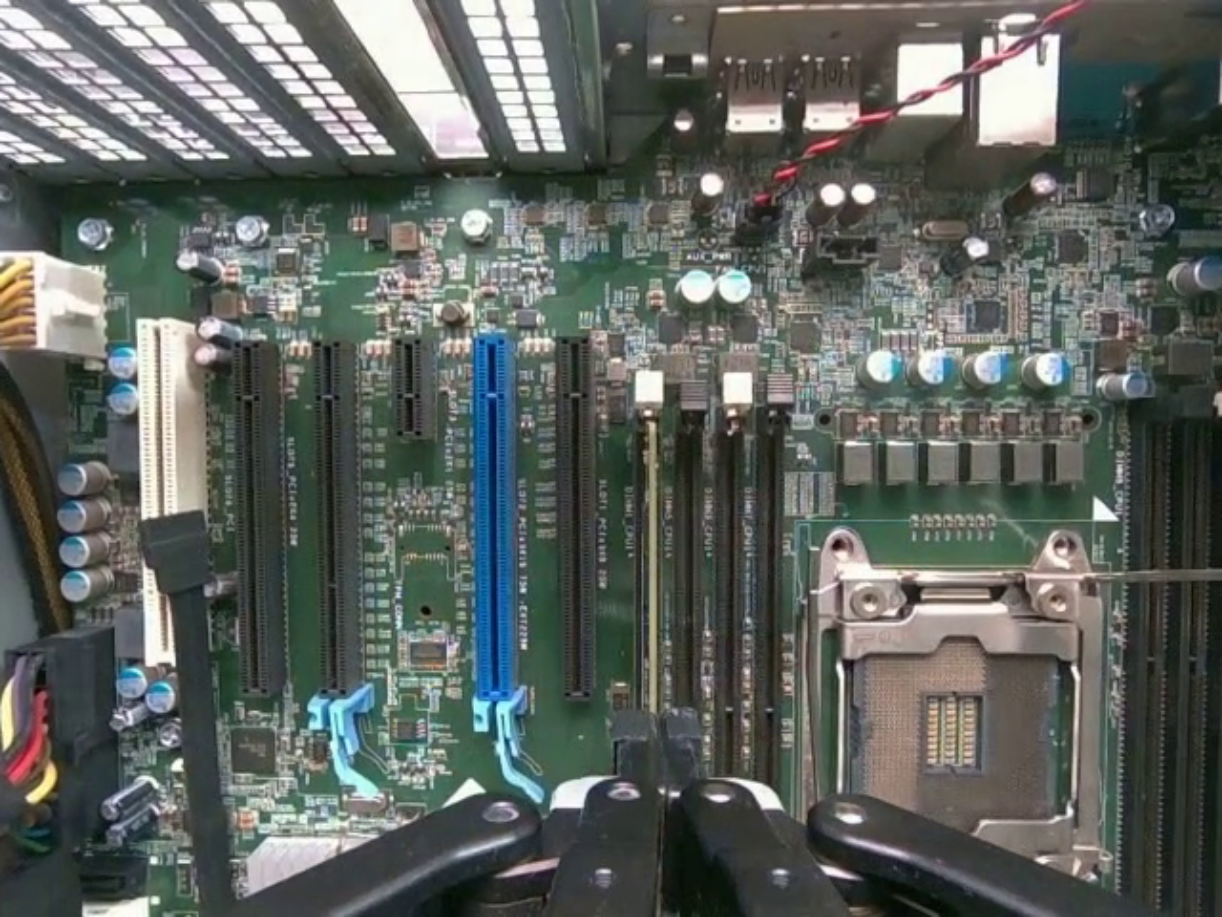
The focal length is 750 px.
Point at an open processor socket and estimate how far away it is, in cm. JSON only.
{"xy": [949, 717], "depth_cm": 19.0}
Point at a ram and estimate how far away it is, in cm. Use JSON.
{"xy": [650, 575], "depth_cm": 18.9}
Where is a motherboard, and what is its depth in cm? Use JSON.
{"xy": [442, 287], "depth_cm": 19.3}
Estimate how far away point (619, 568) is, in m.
0.193
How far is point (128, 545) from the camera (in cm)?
19.8
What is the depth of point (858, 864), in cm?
8.5
